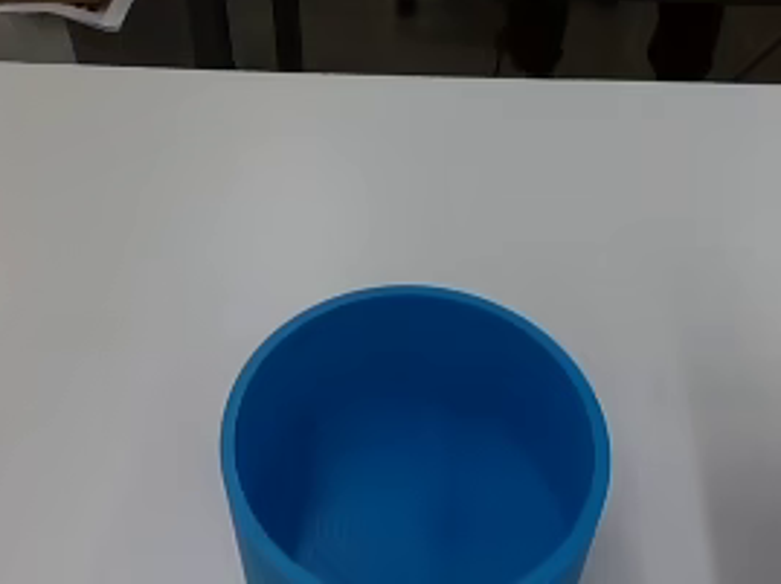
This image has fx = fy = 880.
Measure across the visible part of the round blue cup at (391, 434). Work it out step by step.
Physical span ≈ 15.9 cm
Endpoints: (222, 434), (605, 434)
Span in pixels = 605 - 222 = 383 px
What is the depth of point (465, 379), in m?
0.444
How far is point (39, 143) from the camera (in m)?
0.713
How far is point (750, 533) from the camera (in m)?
0.448
